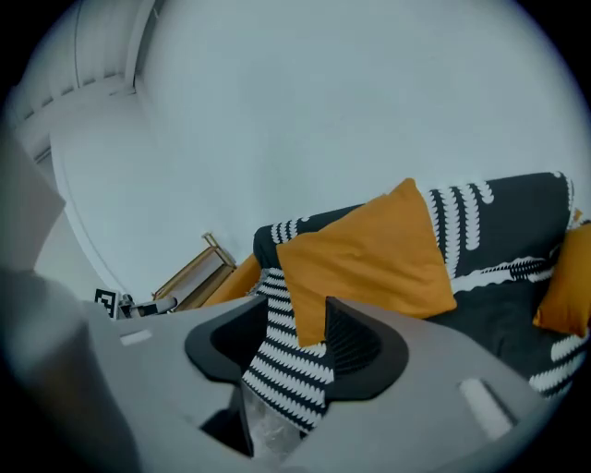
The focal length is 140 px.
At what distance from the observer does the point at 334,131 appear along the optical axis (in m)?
0.384

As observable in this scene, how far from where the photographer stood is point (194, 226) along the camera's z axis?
44.51 inches

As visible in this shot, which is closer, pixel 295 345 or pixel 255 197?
pixel 295 345

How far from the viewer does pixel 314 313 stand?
0.391 meters

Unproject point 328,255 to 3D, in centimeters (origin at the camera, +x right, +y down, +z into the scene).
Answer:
(10.0, 6.9, 40.7)

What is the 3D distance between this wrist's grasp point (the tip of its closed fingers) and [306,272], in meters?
0.344

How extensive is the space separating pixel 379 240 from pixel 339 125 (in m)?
0.368

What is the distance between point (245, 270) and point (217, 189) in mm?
577

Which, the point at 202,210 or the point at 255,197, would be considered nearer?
the point at 255,197

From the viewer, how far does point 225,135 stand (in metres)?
0.579

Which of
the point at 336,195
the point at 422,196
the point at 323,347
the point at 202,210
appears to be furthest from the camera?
the point at 202,210

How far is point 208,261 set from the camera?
46.75 inches

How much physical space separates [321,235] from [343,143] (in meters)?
0.307

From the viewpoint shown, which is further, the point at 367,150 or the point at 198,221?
the point at 198,221

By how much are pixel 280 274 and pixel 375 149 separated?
0.763 meters

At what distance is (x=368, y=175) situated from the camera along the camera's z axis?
1.350 feet

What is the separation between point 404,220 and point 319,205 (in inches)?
13.13

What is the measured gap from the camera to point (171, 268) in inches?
37.25

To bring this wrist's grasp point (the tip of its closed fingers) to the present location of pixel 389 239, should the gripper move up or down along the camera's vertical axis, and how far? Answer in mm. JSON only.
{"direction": "up", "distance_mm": 34}

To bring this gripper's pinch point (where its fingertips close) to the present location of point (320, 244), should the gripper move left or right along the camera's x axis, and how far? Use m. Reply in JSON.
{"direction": "right", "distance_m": 0.088}

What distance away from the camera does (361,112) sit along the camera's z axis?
1.026 ft

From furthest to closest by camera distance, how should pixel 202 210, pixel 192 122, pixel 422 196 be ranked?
pixel 202 210, pixel 192 122, pixel 422 196

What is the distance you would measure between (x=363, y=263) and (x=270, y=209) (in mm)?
536

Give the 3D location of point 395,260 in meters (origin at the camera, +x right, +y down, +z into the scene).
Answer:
(0.254, 0.073, 0.305)

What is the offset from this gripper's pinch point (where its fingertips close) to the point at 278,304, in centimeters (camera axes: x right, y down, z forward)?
(-7.1, 29.2, 51.8)

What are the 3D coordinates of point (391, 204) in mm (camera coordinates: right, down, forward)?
(255, -73, 326)

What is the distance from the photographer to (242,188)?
0.746m
